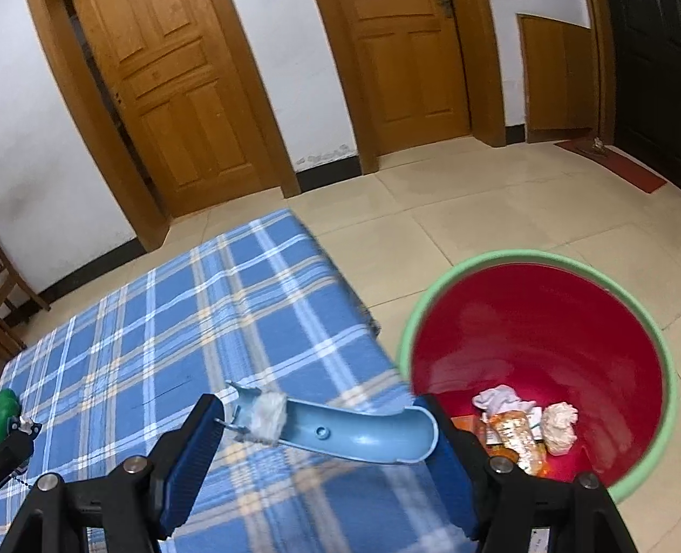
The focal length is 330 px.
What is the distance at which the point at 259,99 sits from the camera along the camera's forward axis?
142.8cm

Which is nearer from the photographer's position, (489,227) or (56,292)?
(489,227)

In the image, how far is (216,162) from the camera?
1812 millimetres

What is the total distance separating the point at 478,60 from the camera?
1576 millimetres

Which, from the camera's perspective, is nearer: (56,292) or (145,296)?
(145,296)

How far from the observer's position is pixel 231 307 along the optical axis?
29.1 cm

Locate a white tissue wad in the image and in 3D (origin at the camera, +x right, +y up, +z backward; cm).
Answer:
[268, 415], at (-2.4, -4.7, -10.4)

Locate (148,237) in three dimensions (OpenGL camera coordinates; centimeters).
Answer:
(-112.5, 26.0, -171.6)

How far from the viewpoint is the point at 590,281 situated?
254 millimetres

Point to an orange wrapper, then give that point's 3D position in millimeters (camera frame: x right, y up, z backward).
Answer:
(512, 432), at (219, -187, -340)

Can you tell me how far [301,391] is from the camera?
0.209 metres

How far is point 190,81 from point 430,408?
1977mm

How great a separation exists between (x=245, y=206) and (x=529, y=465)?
6.021ft

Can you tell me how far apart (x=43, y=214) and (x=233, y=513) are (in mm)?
2185

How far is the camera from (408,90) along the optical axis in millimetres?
1771

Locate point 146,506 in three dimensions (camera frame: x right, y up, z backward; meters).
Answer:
(-0.045, -0.053, -0.054)

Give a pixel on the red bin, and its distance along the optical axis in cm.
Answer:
(537,327), 32.7 cm

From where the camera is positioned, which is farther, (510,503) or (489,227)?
(489,227)

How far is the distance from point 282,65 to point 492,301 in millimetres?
1530

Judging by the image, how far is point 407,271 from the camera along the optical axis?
112.8cm
